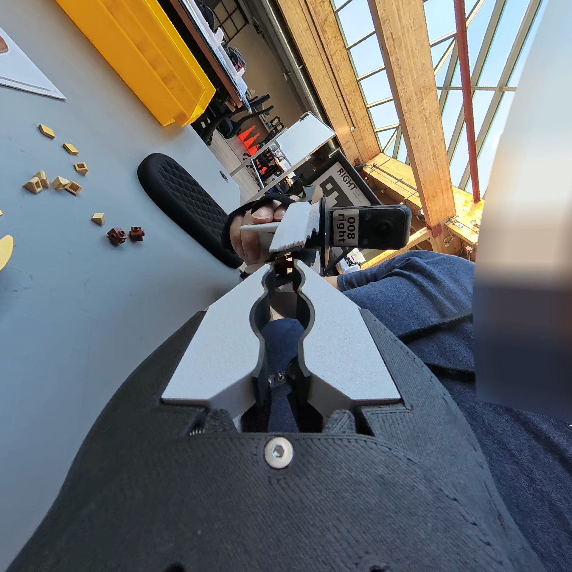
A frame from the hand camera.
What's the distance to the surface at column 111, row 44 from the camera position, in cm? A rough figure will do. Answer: 36 centimetres
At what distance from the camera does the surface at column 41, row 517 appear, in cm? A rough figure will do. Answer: 9 centimetres
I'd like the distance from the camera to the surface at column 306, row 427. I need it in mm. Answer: 201 millimetres
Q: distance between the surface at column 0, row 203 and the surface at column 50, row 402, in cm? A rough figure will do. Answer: 12 centimetres
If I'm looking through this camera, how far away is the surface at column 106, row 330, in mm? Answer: 155 millimetres
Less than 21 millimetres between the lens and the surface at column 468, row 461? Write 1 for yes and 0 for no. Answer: 0
